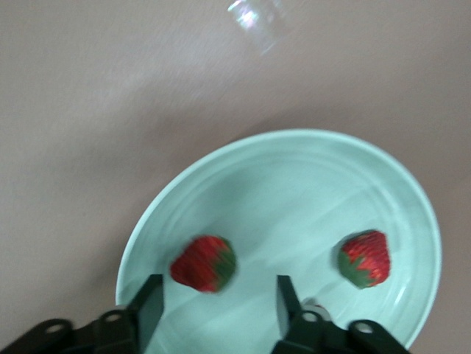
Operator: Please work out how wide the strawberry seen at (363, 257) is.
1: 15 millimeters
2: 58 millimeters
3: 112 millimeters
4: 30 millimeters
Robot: 4
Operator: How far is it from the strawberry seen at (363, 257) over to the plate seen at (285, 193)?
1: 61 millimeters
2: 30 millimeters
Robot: 1
